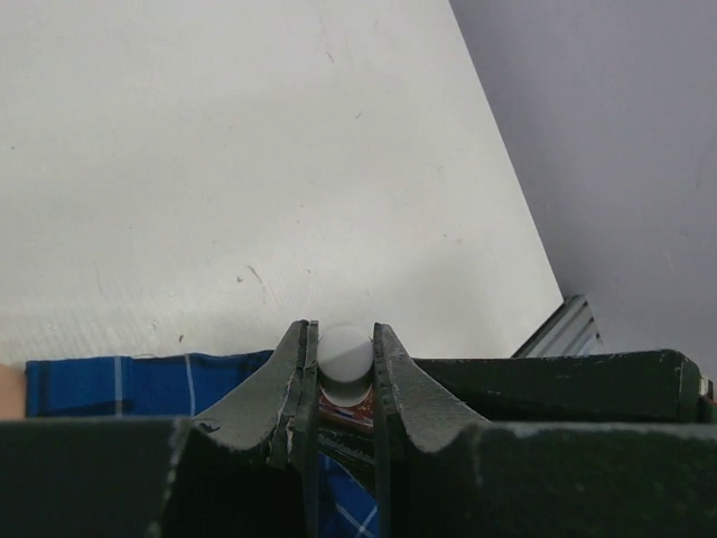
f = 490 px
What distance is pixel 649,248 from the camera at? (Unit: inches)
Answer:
28.2 in or so.
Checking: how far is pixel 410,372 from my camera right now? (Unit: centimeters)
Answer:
About 10.0 cm.
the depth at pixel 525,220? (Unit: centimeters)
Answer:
72.5 cm from the camera.
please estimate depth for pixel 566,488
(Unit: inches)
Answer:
Estimated at 1.2 in.
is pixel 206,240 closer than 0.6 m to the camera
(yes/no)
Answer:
yes
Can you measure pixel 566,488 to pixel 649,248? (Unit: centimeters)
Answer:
roughly 80.2 cm
